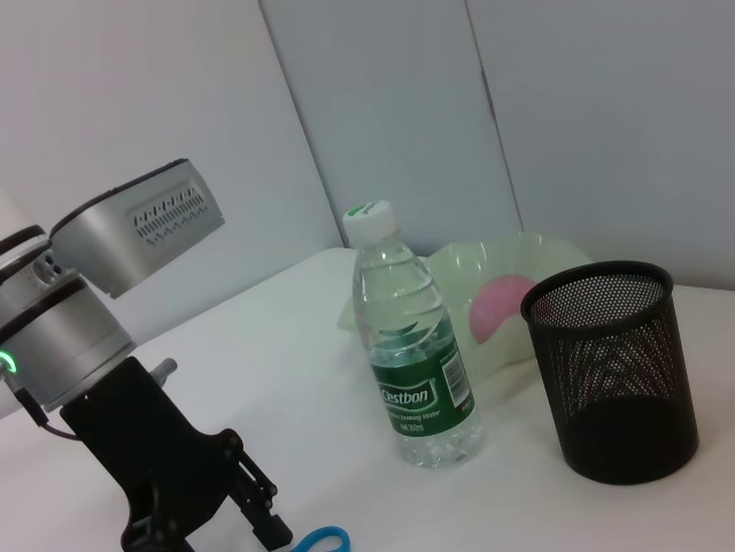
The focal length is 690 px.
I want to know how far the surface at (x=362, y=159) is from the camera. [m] About 0.912 m.
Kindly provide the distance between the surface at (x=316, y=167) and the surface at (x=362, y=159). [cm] About 12.7 cm.
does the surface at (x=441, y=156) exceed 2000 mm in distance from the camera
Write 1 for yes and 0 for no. 0
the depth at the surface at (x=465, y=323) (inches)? About 25.1 in.
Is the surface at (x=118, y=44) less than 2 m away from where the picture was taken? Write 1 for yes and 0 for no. 1
